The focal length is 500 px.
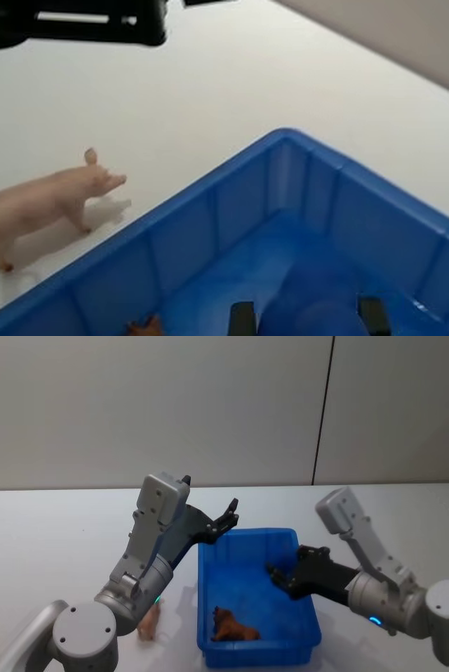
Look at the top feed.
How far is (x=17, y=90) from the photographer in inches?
19.11

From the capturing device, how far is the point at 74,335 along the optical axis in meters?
0.271

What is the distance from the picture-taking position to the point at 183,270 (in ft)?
1.041

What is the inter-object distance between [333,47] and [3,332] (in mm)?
437

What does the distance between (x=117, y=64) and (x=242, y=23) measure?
0.508 ft

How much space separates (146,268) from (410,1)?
1.252ft

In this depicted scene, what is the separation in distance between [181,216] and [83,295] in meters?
0.066

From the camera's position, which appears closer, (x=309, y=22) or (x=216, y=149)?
(x=216, y=149)

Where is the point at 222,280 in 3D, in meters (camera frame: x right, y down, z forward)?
(-0.001, 0.074, 0.329)

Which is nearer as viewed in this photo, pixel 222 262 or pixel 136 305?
pixel 136 305

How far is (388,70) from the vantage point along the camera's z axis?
20.38 inches

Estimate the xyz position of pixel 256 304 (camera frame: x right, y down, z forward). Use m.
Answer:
(0.021, 0.087, 0.316)

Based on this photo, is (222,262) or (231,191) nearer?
(231,191)

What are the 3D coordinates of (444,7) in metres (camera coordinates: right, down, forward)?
(0.212, -0.156, 0.466)

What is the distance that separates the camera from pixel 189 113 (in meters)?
0.466

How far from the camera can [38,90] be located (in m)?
0.486

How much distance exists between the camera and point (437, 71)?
505 millimetres

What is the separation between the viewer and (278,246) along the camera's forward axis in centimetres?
34.7

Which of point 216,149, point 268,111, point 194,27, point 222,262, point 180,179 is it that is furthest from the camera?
point 194,27

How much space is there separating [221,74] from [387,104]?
0.167 m

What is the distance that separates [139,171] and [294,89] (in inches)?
6.94

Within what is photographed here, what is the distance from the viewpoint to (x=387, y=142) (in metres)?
0.436

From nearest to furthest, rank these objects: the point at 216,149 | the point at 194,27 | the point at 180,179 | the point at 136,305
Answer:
the point at 136,305 < the point at 180,179 < the point at 216,149 < the point at 194,27
